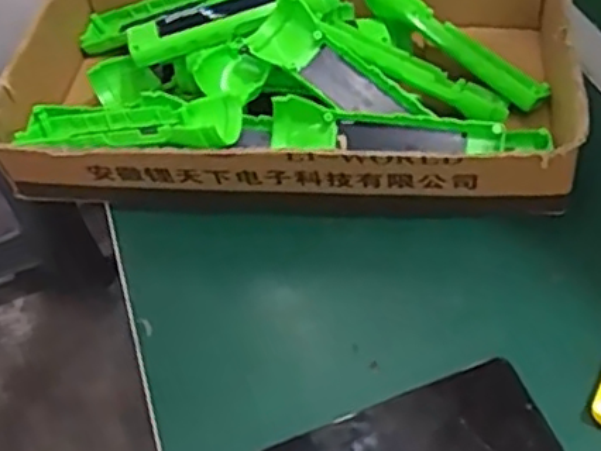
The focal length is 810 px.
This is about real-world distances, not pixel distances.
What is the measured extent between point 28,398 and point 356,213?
0.96 metres

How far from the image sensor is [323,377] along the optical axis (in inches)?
20.03

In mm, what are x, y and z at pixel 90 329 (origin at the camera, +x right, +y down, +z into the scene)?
(-353, 173, 1404)

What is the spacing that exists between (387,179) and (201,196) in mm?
136

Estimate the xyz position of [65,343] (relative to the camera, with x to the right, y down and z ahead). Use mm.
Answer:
(-392, 195, 1395)

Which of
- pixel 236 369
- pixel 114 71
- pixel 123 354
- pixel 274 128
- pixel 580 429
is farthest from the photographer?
pixel 123 354

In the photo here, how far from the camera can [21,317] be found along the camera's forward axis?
4.662 ft

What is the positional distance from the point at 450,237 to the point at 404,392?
0.397ft

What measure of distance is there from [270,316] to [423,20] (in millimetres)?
265

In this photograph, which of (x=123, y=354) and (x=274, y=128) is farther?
(x=123, y=354)

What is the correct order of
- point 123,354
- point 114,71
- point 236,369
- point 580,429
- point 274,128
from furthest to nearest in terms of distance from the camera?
point 123,354 > point 114,71 > point 274,128 > point 236,369 > point 580,429

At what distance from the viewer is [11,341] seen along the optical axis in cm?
139.7

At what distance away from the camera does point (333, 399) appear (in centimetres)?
49.8

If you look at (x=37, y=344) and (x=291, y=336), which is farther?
(x=37, y=344)

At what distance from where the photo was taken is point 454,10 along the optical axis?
68.3 cm

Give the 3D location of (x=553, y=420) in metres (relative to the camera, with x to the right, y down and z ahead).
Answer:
(0.144, 0.110, 0.460)

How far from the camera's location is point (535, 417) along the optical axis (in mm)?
460

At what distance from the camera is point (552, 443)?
1.475 ft

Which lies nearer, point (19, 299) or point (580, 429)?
point (580, 429)

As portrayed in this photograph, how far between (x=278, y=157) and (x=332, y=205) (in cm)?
6.7

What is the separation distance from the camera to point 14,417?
1337 millimetres

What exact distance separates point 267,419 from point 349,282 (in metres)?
0.11

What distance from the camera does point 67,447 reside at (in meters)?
1.30
